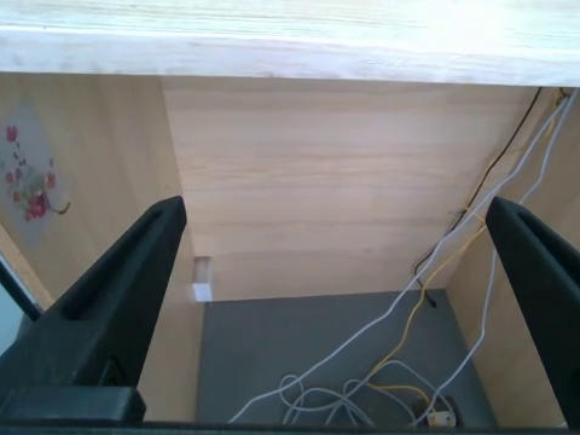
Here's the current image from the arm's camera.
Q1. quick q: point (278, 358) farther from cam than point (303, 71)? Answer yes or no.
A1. yes

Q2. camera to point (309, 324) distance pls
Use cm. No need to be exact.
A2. 110cm

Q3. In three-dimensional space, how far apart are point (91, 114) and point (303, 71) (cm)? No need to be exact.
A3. 30cm

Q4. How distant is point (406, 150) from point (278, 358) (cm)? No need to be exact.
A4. 62cm

